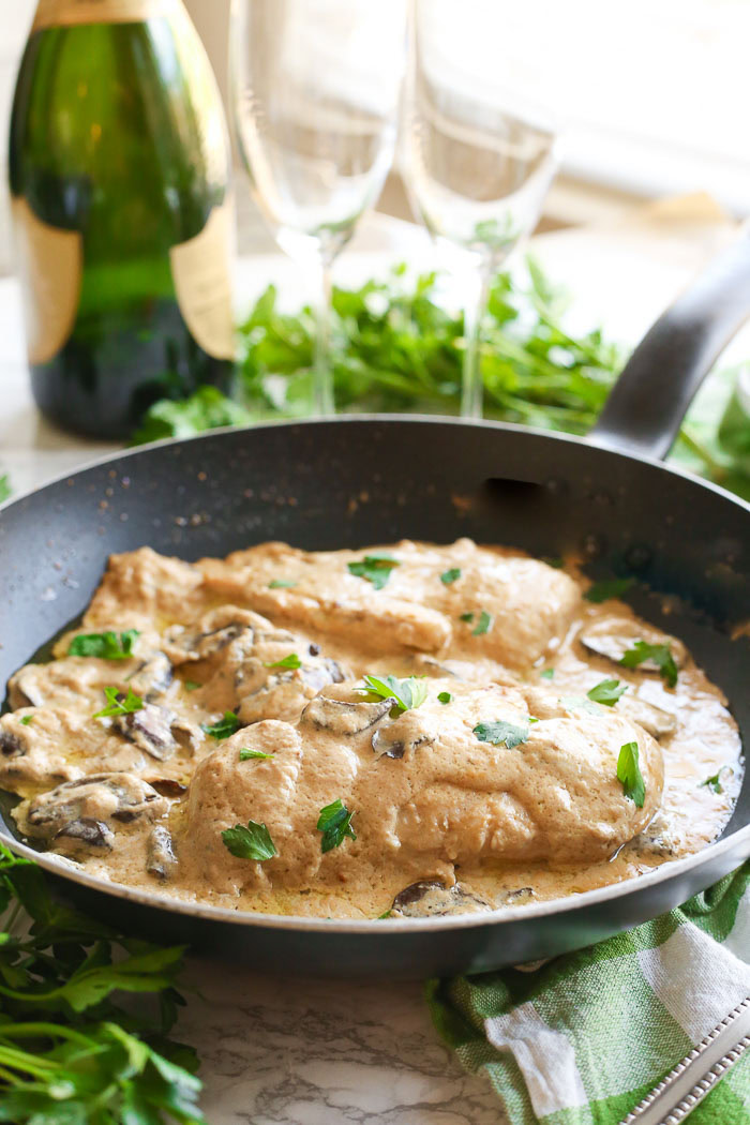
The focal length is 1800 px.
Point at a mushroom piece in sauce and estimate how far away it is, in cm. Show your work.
Position in the image: (89, 805)
Opposite edges: (16, 818), (164, 797)
Size in pixels = √((164 − 16)² + (818 − 797)²) = 149 px
Actual size ≈ 4.6 cm
Depth = focal length × actual size / size in pixels = 1800 × 4.6 / 149 = 55.6 cm
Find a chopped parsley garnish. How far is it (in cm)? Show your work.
Position in the image: (105, 645)
Opposite edges: (68, 647), (136, 639)
Size in pixels = √((136 − 68)² + (647 − 639)²) = 68 px
Actual size ≈ 2.4 cm
Depth = focal length × actual size / size in pixels = 1800 × 2.4 / 68 = 63.5 cm
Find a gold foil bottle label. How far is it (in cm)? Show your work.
Position in the image: (47, 280)
Opposite edges: (24, 199), (51, 358)
Size in pixels = √((51 − 24)² + (358 − 199)²) = 161 px
Actual size ≈ 7.0 cm
Depth = focal length × actual size / size in pixels = 1800 × 7.0 / 161 = 78.3 cm
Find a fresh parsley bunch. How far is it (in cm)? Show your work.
Position in the image: (410, 358)
Opposite edges: (151, 408), (613, 347)
Size in pixels = √((613 − 151)² + (408 − 347)²) = 466 px
Actual size ≈ 21.2 cm
Depth = focal length × actual size / size in pixels = 1800 × 21.2 / 466 = 81.9 cm
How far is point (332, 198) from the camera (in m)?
0.71
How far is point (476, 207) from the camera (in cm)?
70.7
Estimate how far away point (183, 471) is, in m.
0.70
